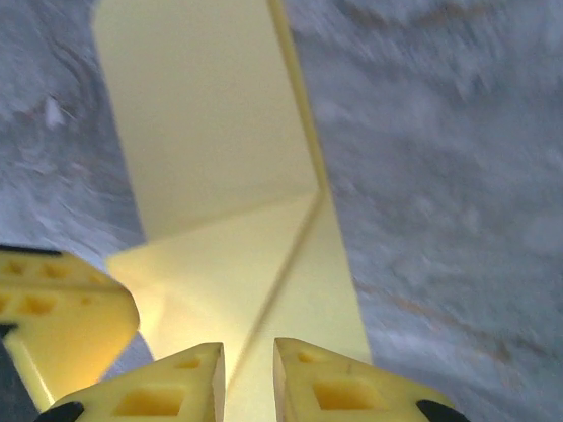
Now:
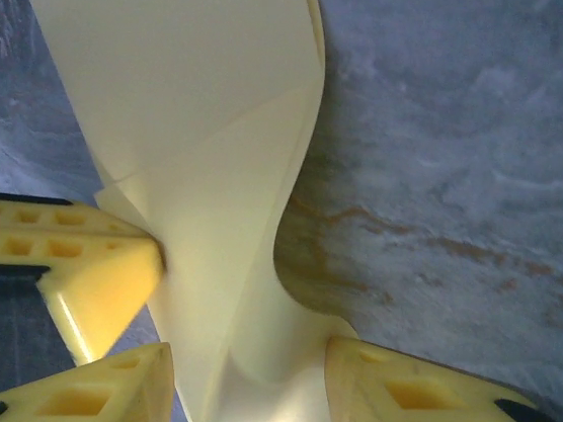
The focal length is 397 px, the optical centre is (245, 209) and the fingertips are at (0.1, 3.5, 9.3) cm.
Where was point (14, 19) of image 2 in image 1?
[89, 108]
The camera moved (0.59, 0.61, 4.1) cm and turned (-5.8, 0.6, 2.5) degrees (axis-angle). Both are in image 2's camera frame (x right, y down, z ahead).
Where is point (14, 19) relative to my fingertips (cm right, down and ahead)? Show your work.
In image 1: (89, 108)
Lens distortion: small
Corrected for the turn = (89, 108) rotated by (5.8, -0.6, -2.5) degrees = (74, 71)
Parallax in x = 74 - 14 = 60 px
Pixels from centre = 74 - 245 = -171 px
Depth = (focal length · move right - pixels from centre · move ahead) / parallax = (397 · 0.59 - (-171) · 4.1) / 60 = (234.23 - (-701.1)) / 60 = 935.33 / 60 = 15.6 cm
Right of the camera ≈ -9.2 cm
Down from the camera ≈ -7.6 cm
Offset = (right, down, depth) - fingertips = (-9.2, -7.6, 15.6) - (0.1, 3.5, 9.3) = (-9.3, -11.1, 6.3) cm
If I closed now, would that point be between the fingertips? no
